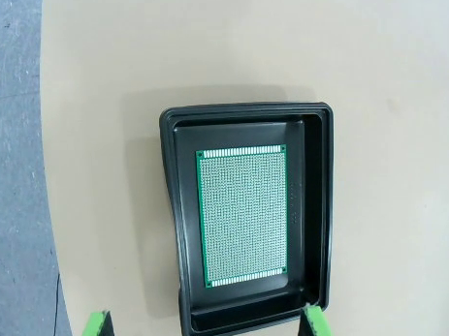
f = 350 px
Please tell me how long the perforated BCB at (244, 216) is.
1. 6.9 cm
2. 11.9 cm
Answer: 2.
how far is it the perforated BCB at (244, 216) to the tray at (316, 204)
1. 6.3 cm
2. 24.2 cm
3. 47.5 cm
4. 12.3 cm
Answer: 1.
